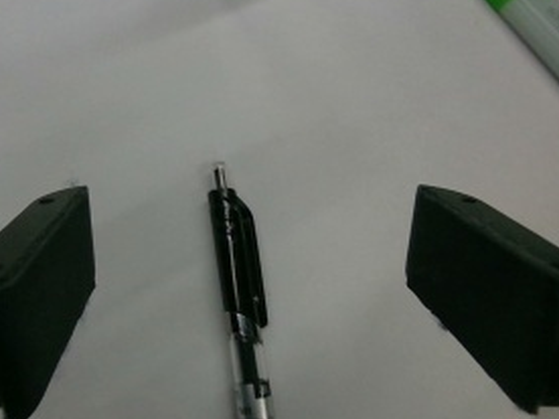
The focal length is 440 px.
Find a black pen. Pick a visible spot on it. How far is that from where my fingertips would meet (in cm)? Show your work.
Where the fingertips would meet: pixel (254, 209), depth ≈ 11.4 cm
Black pen: pixel (235, 245), depth ≈ 15.4 cm
Ahead = object depth - fingertip depth = 15.4 - 11.4 = 4.0 cm
Right of the fingertips ≈ -0.3 cm
Down from the fingertips ≈ 1.5 cm
Straight-line distance = √(ahead² + right² + down²) = √(4.0² + (-0.3)² + 1.5²) = 4.3 cm
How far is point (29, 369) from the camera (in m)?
0.071
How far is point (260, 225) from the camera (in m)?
0.166
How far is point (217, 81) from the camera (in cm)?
18.6
